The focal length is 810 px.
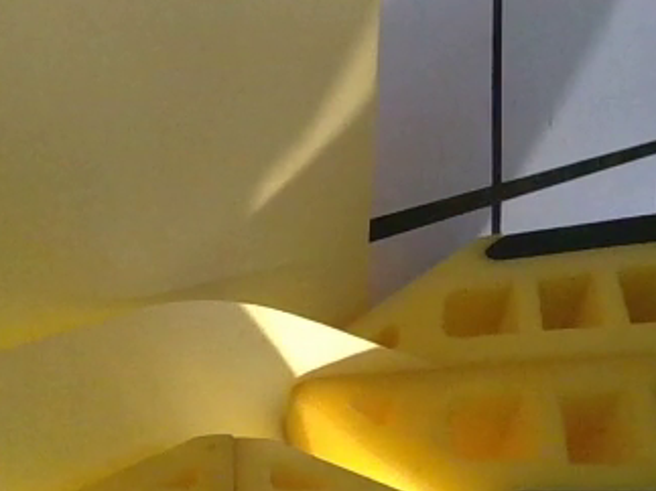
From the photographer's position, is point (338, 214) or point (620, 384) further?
point (338, 214)

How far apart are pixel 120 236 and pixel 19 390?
2.3 centimetres

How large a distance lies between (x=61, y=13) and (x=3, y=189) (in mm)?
21

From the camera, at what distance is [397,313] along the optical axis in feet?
0.415

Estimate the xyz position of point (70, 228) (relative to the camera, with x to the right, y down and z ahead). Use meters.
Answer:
(-0.030, -0.002, 0.092)

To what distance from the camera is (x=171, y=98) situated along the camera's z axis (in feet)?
0.331

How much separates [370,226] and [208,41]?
4.7 centimetres

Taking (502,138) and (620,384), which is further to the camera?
(502,138)

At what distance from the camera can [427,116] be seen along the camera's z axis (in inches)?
5.80

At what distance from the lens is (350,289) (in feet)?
0.444

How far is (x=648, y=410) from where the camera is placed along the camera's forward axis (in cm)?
10.4

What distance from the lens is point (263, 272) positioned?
0.389 ft

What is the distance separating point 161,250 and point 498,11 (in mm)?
94

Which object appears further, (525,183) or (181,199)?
(525,183)

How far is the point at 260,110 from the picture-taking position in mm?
114

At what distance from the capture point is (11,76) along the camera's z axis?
8.3 cm

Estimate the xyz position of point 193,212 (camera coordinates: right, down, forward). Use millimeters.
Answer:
(-18, -5, 107)

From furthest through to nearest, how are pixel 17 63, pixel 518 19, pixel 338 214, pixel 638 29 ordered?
pixel 638 29 > pixel 518 19 > pixel 338 214 > pixel 17 63

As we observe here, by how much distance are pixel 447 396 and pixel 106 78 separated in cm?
6.0

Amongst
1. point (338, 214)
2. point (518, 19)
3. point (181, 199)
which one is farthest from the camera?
point (518, 19)

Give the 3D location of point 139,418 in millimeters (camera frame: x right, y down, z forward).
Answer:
(-23, 21, 97)

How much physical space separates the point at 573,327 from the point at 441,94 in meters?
0.049

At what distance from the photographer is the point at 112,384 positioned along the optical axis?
0.307 feet
